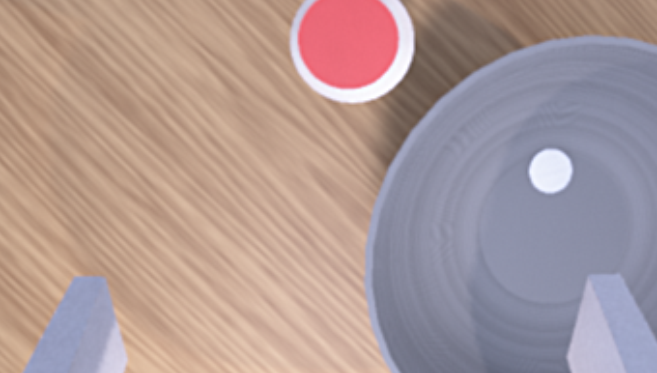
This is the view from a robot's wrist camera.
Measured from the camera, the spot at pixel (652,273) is 34 cm away.
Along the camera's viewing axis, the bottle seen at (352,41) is 21 cm out.
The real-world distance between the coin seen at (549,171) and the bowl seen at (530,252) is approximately 4 cm.
